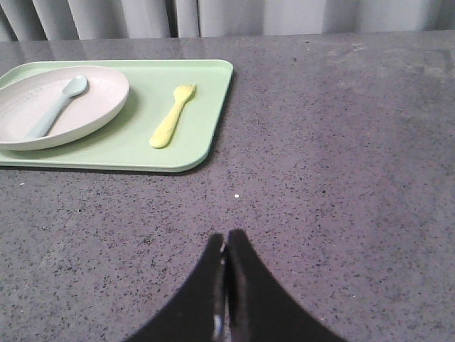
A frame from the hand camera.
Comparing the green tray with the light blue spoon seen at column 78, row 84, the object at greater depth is the light blue spoon.
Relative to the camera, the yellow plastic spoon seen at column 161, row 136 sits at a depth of forty-one centimetres.
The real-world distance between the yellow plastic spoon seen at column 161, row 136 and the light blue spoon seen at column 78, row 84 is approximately nineteen centimetres.
